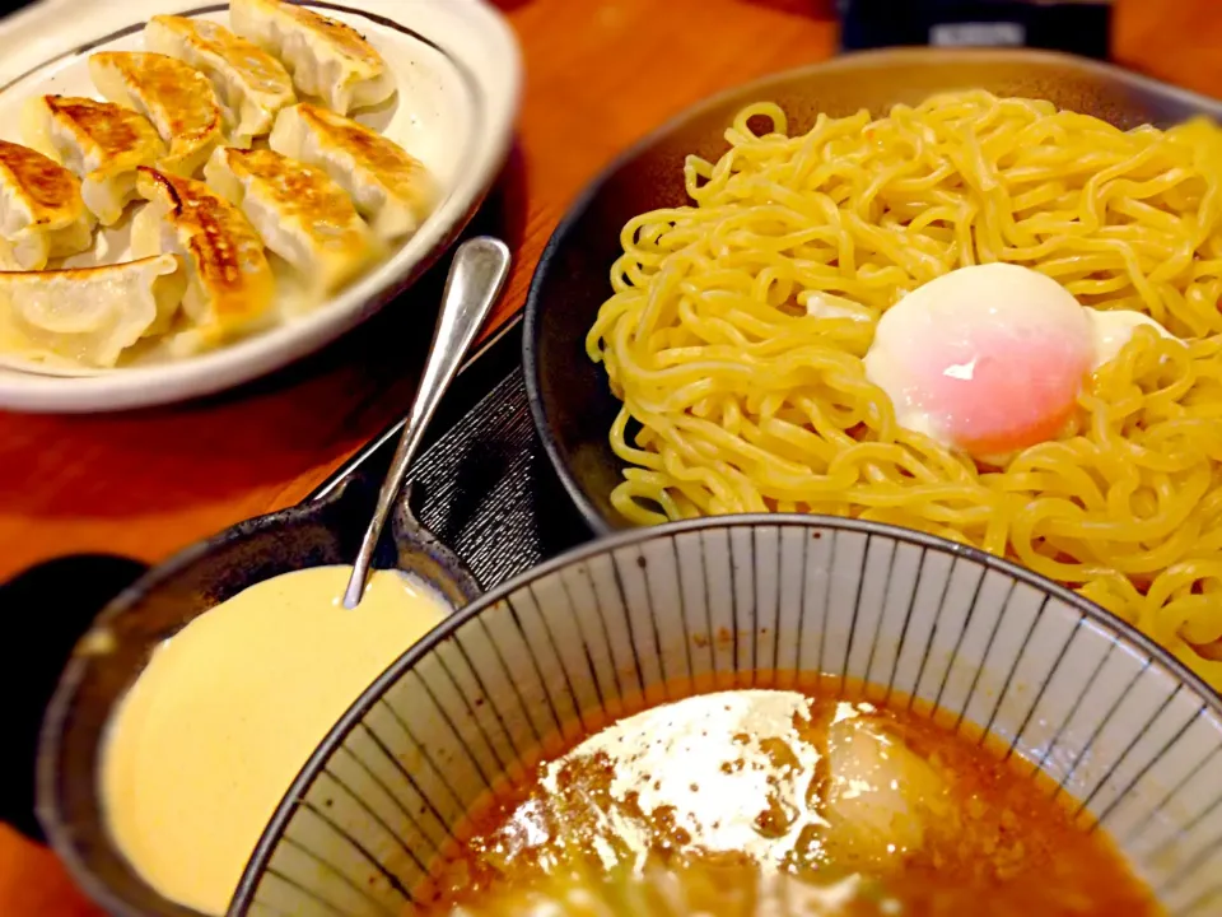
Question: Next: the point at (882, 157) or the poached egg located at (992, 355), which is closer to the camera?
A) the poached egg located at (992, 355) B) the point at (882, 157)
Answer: A

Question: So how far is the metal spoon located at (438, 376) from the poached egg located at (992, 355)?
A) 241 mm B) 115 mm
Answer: B

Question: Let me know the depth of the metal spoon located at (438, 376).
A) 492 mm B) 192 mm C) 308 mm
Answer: C

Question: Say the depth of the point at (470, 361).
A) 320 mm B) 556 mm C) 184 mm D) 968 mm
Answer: A

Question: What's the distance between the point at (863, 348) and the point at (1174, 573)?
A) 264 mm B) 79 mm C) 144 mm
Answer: B

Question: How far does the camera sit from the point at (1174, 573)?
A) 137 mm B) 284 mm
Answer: B

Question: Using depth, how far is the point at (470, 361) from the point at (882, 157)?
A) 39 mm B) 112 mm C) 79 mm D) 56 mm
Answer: B

